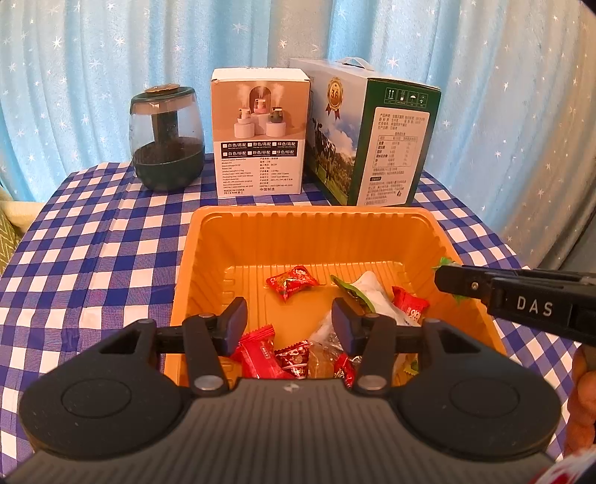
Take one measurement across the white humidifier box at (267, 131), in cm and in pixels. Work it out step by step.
Real size ~ 13.1 cm
Endpoints: (212, 133), (306, 130)
Apparent size = sqrt((306 - 212)**2 + (133 - 130)**2) = 94 px
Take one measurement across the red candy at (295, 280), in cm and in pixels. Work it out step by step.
Real size ~ 4.3 cm
Endpoints: (274, 291), (310, 273)
Apparent size = sqrt((310 - 274)**2 + (291 - 273)**2) = 40 px
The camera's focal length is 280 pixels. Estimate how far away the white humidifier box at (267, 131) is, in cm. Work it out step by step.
Depth = focal length * real size / apparent size = 280 * 13.1 / 94 = 39.0 cm
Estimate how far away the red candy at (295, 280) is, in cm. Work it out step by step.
Depth = focal length * real size / apparent size = 280 * 4.3 / 40 = 30.1 cm
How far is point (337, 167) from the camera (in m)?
0.380
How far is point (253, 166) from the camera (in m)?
0.398
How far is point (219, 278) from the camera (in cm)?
28.2
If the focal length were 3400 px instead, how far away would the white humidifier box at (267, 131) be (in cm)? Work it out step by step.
Depth = focal length * real size / apparent size = 3400 * 13.1 / 94 = 473.8 cm
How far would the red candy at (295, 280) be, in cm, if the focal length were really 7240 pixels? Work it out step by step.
Depth = focal length * real size / apparent size = 7240 * 4.3 / 40 = 778.3 cm
